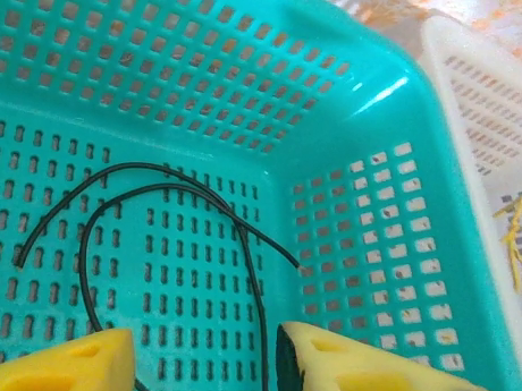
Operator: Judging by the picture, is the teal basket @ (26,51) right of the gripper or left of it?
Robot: left
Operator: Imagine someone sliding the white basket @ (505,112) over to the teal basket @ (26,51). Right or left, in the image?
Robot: left
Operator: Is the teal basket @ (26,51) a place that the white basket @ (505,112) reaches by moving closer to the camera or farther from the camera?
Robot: closer
